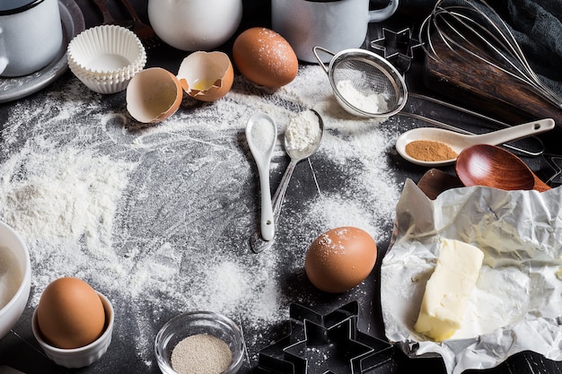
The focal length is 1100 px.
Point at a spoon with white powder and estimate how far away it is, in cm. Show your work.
Pixel: (296, 151)
Edge pixels: (257, 251), (314, 111)
Size in the image = √((314 − 257)² + (251 − 111)²) = 151 px
True size ≈ 12.7 cm
Distance from the camera = focal length × true size / size in the image = 1100 × 12.7 / 151 = 92.5 cm
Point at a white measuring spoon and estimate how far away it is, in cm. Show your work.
Pixel: (468, 140)
Edge pixels: (396, 149), (554, 126)
Size in the image = √((554 − 396)² + (149 − 126)²) = 160 px
True size ≈ 13.5 cm
Distance from the camera = focal length × true size / size in the image = 1100 × 13.5 / 160 = 92.8 cm
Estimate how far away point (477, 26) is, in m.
1.017
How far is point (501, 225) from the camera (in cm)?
84.8
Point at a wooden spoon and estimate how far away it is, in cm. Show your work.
Pixel: (496, 169)
Edge pixels: (457, 159), (549, 187)
Size in the image = √((549 − 457)² + (187 − 159)²) = 96 px
True size ≈ 7.9 cm
Distance from the camera = focal length × true size / size in the image = 1100 × 7.9 / 96 = 90.5 cm
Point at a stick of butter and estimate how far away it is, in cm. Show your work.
Pixel: (449, 290)
Edge pixels: (431, 337), (466, 243)
Size in the image = √((466 − 431)² + (337 − 243)²) = 100 px
True size ≈ 7.4 cm
Distance from the camera = focal length × true size / size in the image = 1100 × 7.4 / 100 = 81.4 cm
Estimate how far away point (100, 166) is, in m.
0.904
